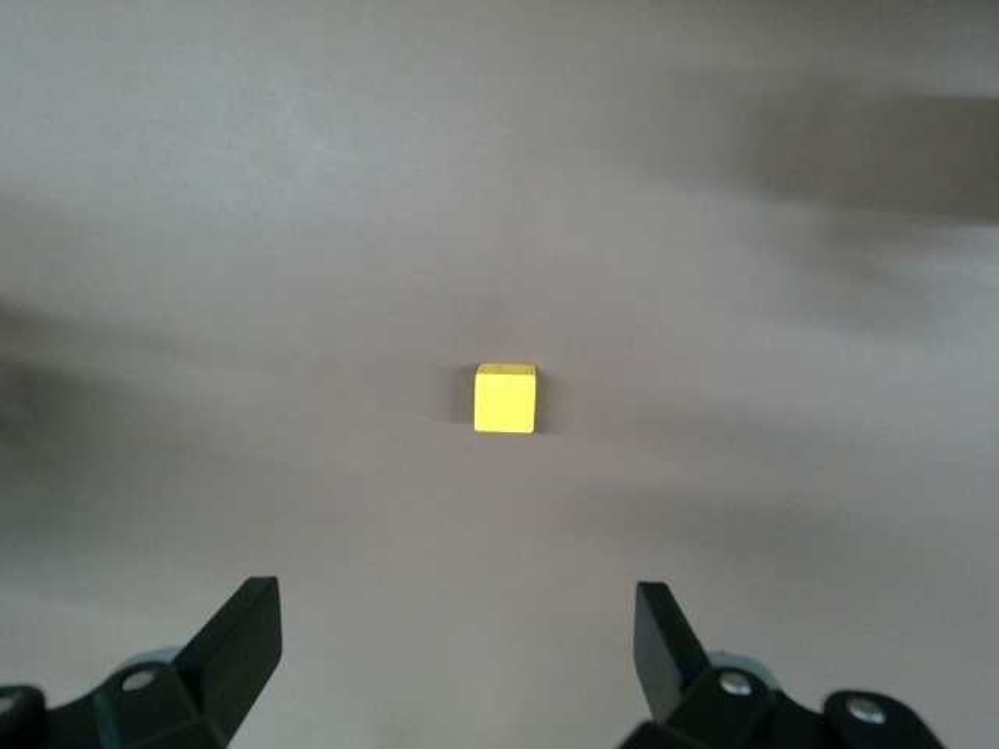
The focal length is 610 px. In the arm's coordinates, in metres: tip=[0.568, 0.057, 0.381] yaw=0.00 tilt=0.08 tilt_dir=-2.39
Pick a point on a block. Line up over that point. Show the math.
Block: at (506, 398)
Where the gripper would land: (509, 381)
Error right in the picture ≈ -0.003 m
Error up in the picture ≈ -0.014 m
Picture right, in the arm's axes = (cos(yaw), sin(yaw)) = (cos(0.00), sin(0.00)) = (1.000, 0.000)
Picture up, in the arm's axes = (-sin(yaw), cos(yaw)) = (0.000, 1.000)
Move = error right · picture right + error up · picture up = -0.003 · (1.000, 0.000) + (-0.014) · (0.000, 1.000) = (-0.003, -0.014) m
Goal = tip + move = (0.568, 0.057) + (-0.003, -0.014) = (0.565, 0.043) m
Length of the move = √((-0.003)² + (-0.014)²) = 0.014 m
Lined up to begin with (within 0.02 m)? 0.014 < 0.02, so yes
